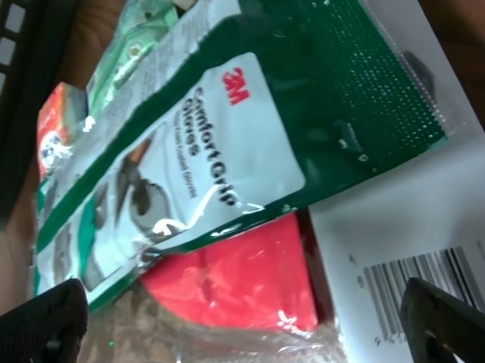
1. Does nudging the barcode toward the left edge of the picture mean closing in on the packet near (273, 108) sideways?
Yes
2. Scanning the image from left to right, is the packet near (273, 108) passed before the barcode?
Yes
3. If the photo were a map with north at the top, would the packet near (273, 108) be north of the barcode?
Yes
